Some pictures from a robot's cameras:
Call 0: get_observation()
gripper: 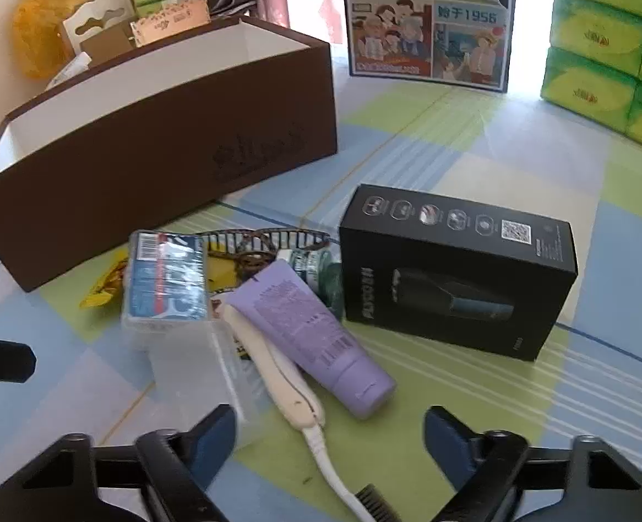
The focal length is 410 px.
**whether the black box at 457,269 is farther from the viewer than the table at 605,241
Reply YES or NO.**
NO.

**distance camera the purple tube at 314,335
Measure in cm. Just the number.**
22.1

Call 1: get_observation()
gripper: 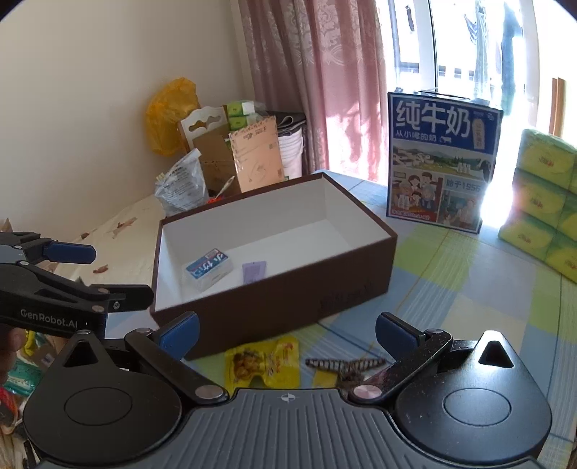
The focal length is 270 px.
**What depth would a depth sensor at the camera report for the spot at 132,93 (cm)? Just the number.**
127.9

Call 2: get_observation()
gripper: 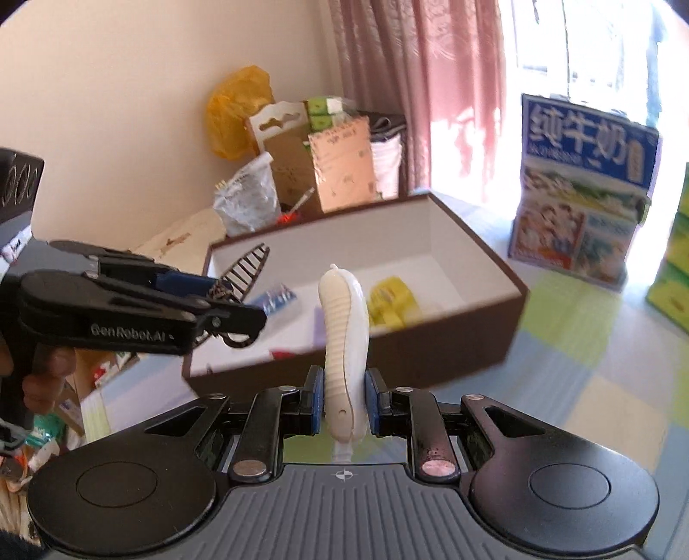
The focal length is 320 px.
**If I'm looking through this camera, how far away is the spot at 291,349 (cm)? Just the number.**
42.4

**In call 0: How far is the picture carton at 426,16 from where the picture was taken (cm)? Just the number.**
46.0

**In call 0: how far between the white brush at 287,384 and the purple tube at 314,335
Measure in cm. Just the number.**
3.1

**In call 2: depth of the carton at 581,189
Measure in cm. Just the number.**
35.0

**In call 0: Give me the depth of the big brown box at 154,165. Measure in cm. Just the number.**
32.1

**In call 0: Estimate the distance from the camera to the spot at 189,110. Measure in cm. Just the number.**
30.7

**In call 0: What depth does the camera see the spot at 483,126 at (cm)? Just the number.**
43.3

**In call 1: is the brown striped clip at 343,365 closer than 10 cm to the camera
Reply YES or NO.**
NO.

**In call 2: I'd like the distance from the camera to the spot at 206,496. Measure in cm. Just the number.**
4.6

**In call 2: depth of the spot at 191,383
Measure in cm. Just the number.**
26.1

